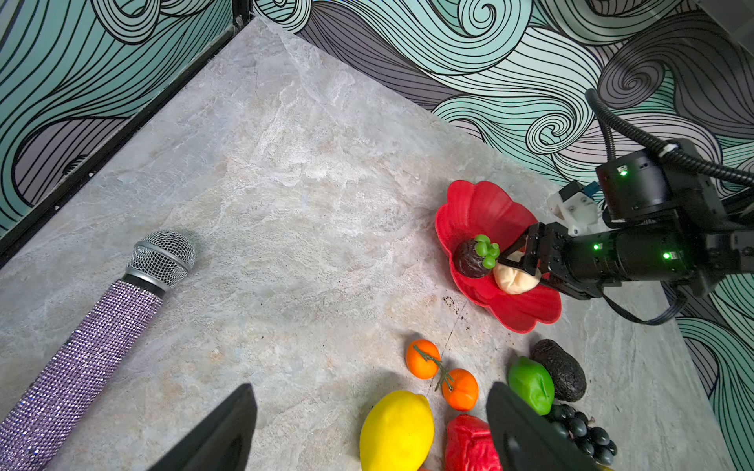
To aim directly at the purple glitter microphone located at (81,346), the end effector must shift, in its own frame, down.
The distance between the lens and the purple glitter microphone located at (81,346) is 20 centimetres.
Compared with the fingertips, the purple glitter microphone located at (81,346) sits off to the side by 22 centimetres to the left.
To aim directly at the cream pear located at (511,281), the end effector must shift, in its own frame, down.
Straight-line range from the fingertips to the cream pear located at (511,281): 38 centimetres.
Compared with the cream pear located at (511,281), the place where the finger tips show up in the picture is lower.
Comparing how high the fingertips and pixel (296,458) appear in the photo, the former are higher.
